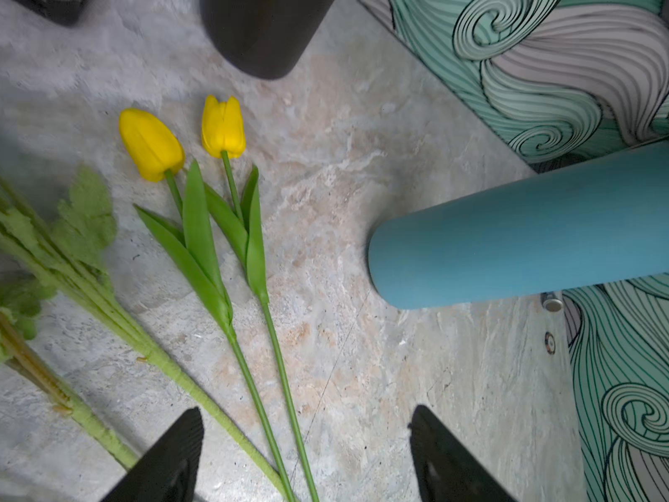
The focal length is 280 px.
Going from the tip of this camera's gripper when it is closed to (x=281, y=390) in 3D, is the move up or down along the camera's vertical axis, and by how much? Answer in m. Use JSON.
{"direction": "down", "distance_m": 0.061}

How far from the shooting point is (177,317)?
200mm

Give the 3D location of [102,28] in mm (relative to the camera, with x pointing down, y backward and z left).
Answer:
(-160, -201, 178)

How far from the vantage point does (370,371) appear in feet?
1.000

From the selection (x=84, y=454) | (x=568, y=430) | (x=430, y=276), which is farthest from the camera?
(x=568, y=430)

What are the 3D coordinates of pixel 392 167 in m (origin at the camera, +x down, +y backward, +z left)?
(-0.104, -0.392, -0.076)

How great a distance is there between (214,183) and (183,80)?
88 millimetres

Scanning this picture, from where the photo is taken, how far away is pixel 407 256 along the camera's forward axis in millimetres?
286

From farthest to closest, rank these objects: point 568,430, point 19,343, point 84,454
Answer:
point 568,430
point 84,454
point 19,343

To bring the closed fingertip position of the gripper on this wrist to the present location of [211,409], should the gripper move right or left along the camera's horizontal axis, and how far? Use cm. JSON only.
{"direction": "left", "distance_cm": 8.0}

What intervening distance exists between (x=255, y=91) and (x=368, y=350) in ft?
0.910

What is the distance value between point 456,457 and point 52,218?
239 mm

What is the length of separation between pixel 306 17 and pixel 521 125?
61.4 centimetres

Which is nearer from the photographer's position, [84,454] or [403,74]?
[84,454]

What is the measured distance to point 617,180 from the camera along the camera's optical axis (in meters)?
0.187

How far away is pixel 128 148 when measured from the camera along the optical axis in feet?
0.591

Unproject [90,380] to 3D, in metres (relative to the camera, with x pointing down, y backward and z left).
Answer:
(0.076, -0.161, 0.154)

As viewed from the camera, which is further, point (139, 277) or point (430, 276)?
point (430, 276)

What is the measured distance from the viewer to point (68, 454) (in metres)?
0.149

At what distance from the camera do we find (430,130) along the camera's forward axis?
0.473m

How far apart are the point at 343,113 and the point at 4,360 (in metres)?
0.359

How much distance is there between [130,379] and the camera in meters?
0.174

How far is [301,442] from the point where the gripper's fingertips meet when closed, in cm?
17.7

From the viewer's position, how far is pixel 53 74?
0.581 ft

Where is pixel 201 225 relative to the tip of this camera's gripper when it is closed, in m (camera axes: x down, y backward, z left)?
(-0.069, -0.103, 0.088)

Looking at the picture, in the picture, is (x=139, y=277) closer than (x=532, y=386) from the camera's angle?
Yes

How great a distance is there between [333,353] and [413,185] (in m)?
0.255
